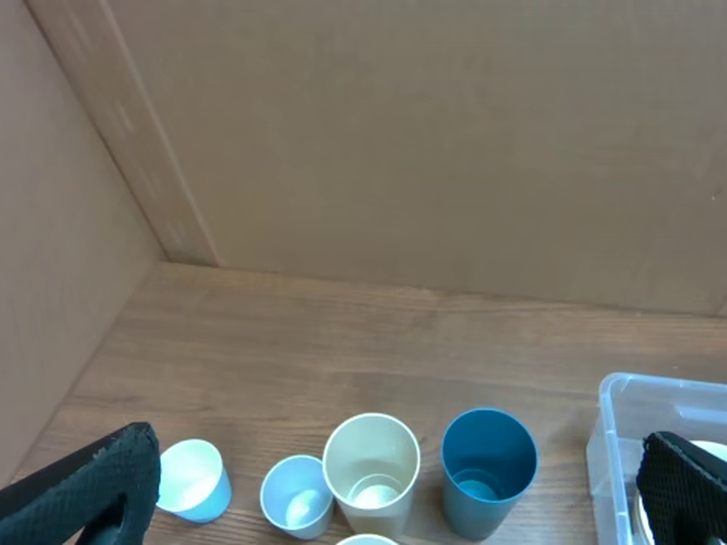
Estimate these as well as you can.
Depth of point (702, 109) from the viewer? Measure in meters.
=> 0.502 m, roughly.
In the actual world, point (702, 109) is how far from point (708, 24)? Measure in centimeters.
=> Close to 9.3 cm.
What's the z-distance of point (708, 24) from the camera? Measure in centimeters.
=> Looks like 44.3 cm.
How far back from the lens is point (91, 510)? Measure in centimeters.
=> The depth is 7.9 cm.
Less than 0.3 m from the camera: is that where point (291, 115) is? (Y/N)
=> N
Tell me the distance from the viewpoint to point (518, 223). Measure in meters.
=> Somewhere near 0.674 m.
